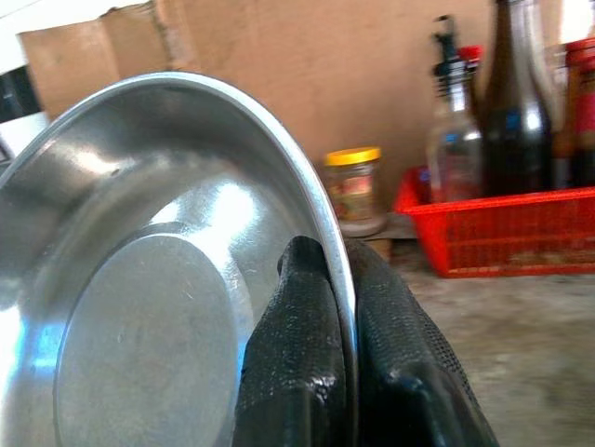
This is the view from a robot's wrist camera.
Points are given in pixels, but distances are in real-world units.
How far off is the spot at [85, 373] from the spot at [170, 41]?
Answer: 23.5 inches.
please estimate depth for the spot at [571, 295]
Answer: 12.2 inches.
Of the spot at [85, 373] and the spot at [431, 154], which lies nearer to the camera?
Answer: The spot at [85, 373].
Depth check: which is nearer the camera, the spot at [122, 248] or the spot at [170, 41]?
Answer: The spot at [122, 248].
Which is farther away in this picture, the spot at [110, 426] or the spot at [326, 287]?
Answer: The spot at [110, 426].
